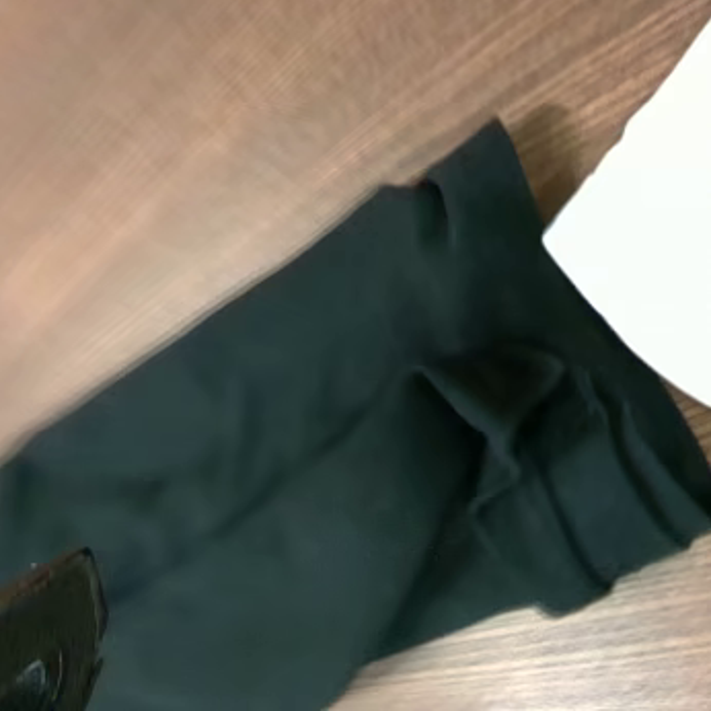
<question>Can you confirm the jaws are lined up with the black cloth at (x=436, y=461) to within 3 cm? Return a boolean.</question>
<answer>false</answer>
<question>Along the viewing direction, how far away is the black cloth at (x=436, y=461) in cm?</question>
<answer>19.7 cm</answer>
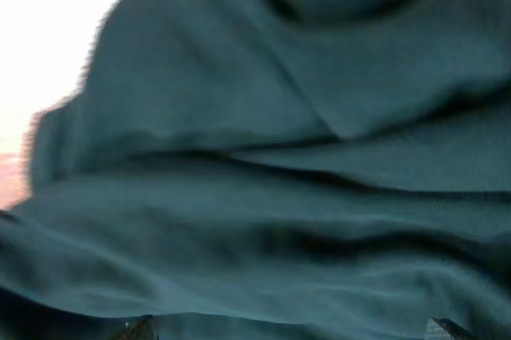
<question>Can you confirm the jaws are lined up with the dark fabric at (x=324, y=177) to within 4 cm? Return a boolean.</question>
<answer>true</answer>
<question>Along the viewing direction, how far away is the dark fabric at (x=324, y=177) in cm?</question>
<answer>13.5 cm</answer>
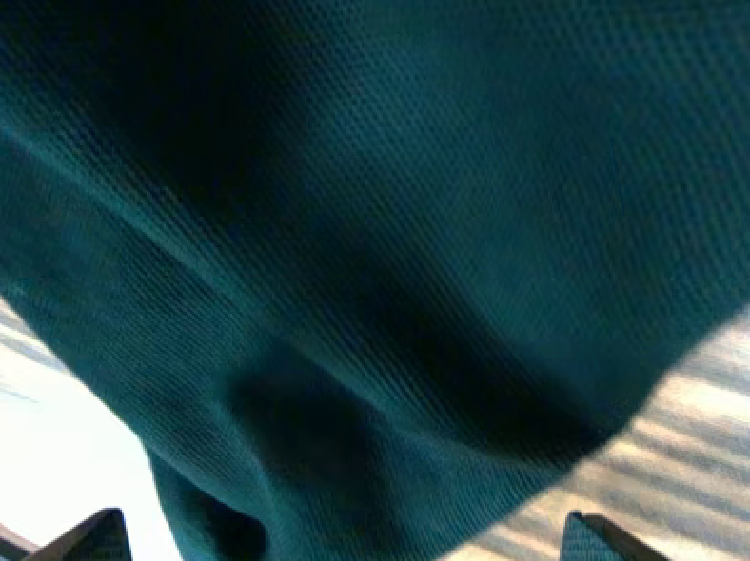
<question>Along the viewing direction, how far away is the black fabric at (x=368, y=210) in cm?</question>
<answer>7.8 cm</answer>
